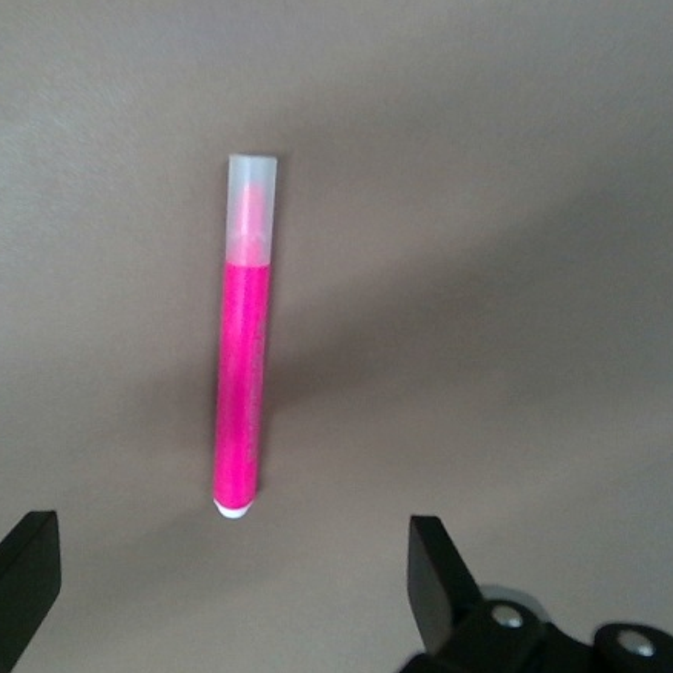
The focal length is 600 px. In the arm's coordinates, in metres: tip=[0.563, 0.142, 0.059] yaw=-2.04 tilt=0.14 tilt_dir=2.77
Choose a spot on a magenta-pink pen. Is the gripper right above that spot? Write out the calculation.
Magenta-pink pen: pixel (249, 172)
Spot straight below the gripper: (245, 442)
Offset right in the picture ≈ 0.004 m
Offset up in the picture ≈ 0.094 m
Picture right, in the arm's axes = (cos(yaw), sin(yaw)) = (cos(-2.04), sin(-2.04)) = (-0.452, -0.892)
Picture up, in the arm's axes = (-sin(yaw), cos(yaw)) = (0.892, -0.452)
Move = offset right * picture right + offset up * picture up = 0.004 * (-0.452, -0.892) + 0.094 * (0.892, -0.452) = (0.082, -0.046) m
Goal = tip + move = (0.563, 0.142) + (0.082, -0.046) = (0.645, 0.096) m
Length of the move = sqrt(0.082^2 + (-0.046)^2) = 0.094 m
Lined up (within 0.02 m)? 0.094 >= 0.02, so no
